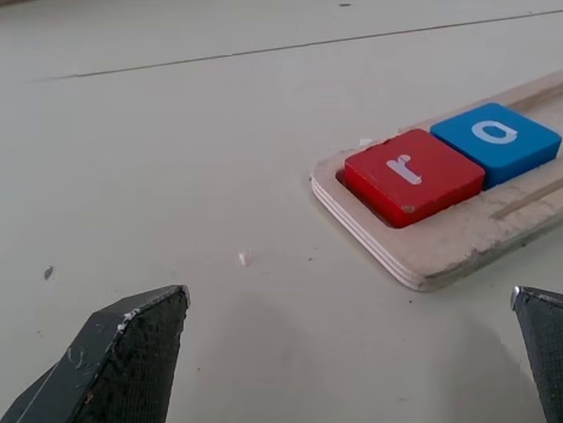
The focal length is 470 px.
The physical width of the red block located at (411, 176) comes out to 3.3 cm.
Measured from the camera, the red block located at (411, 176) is 13.6 cm away.
